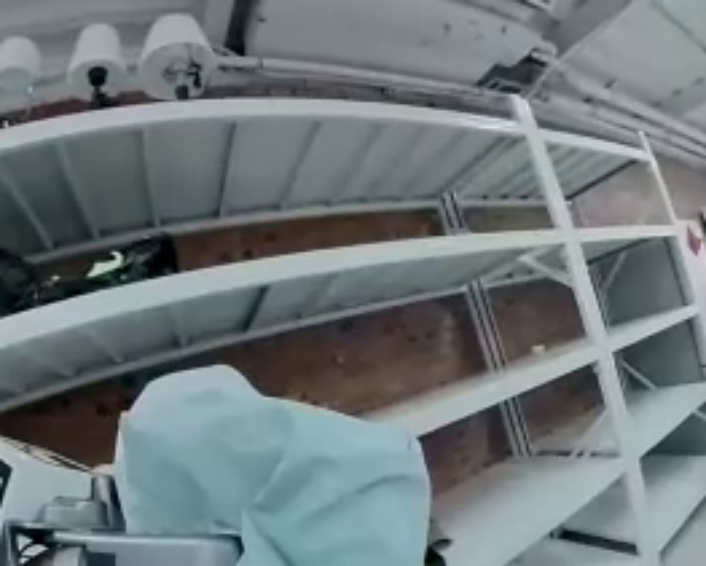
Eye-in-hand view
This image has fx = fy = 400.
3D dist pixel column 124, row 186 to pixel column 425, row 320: 120 centimetres
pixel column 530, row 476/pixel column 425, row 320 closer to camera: pixel column 530, row 476
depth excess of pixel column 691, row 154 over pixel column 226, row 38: 187 centimetres
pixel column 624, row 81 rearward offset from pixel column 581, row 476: 169 centimetres
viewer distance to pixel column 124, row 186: 112 centimetres
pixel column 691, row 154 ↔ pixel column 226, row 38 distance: 455 centimetres
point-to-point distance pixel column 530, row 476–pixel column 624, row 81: 323 centimetres
